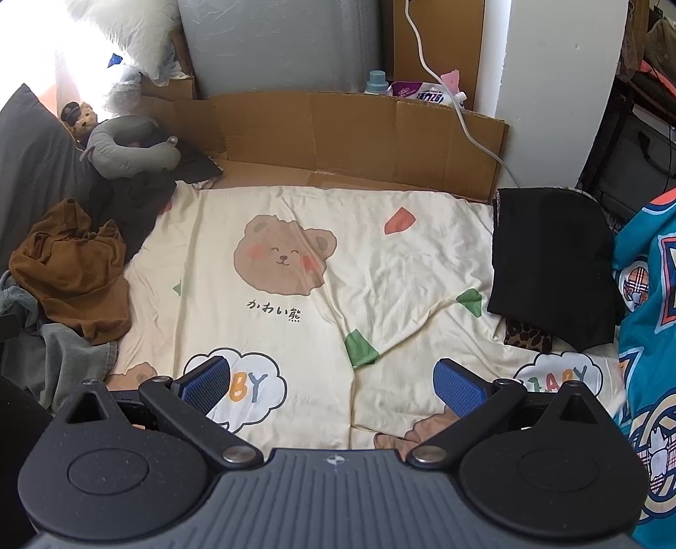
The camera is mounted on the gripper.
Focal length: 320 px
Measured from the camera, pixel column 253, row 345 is 508 millimeters away.
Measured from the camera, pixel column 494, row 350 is 463 millimeters away.
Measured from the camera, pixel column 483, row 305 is 510 millimeters away.
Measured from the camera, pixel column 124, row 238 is 639 millimeters away.
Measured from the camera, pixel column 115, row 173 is 649 millimeters away.
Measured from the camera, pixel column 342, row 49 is 605 millimeters away.
